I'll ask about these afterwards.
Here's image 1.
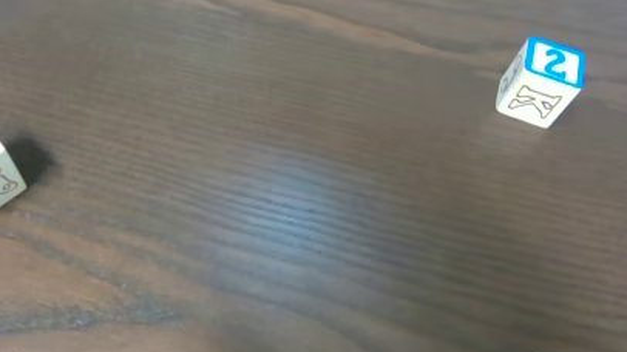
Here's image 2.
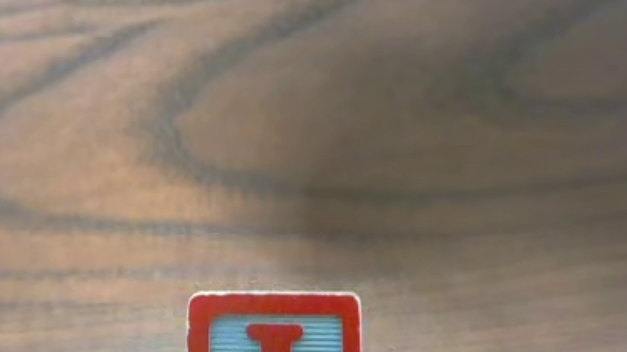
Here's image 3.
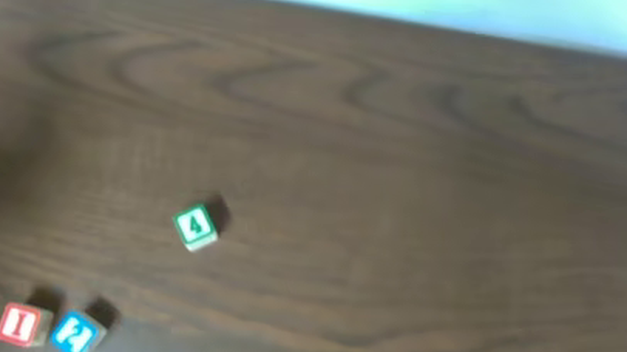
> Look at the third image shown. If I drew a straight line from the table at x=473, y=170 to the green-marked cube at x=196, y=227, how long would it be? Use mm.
around 274 mm
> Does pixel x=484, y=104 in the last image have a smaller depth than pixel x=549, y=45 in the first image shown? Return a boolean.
false
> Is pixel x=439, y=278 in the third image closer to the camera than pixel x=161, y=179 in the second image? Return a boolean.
false
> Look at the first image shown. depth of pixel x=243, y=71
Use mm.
around 271 mm
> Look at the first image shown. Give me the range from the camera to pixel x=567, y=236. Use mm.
around 244 mm
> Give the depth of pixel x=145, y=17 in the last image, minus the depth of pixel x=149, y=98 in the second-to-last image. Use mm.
350 mm
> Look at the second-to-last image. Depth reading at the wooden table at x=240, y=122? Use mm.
around 171 mm
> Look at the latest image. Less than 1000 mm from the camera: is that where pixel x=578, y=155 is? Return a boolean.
true
